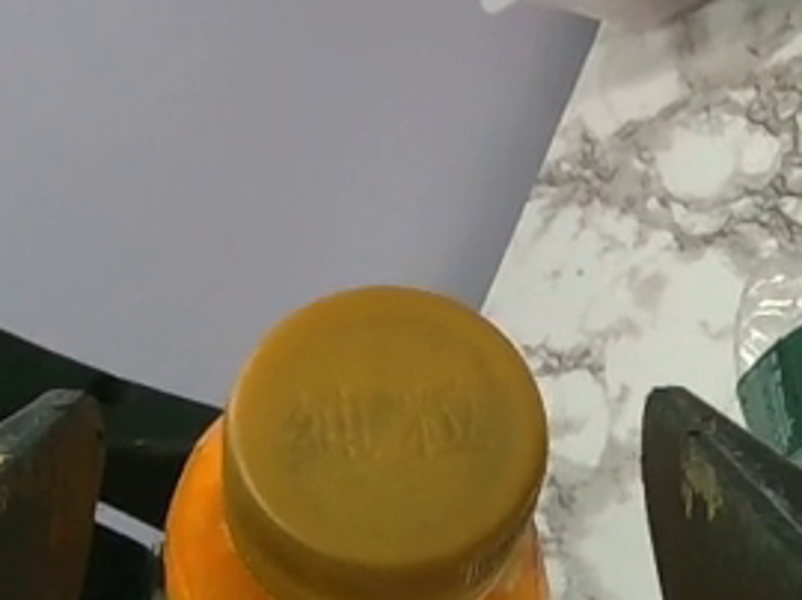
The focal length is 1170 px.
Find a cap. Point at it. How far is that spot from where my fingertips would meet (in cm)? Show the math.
Where the fingertips would meet: pixel (367, 422), depth ≈ 14.9 cm
Cap: pixel (384, 423), depth ≈ 14.1 cm
Ahead = object depth − fingertip depth = 14.1 − 14.9 = -0.8 cm
Right of the fingertips ≈ 0.2 cm
Down from the fingertips ≈ -0.1 cm
Distance = √(ahead² + right² + down²) = √((-0.8)² + 0.2² + (-0.1)²) = 0.8 cm
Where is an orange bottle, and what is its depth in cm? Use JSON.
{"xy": [351, 545], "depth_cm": 13.3}
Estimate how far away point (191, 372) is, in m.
0.772
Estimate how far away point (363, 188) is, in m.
0.814
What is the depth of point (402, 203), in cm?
82.4
